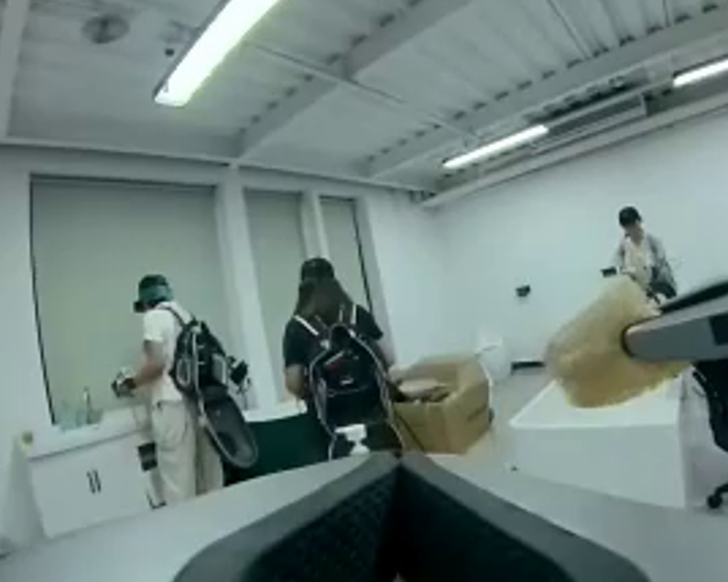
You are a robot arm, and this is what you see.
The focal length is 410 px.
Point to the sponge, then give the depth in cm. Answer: column 609, row 346, 26 centimeters
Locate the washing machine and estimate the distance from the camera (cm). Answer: I can't spot any washing machine.
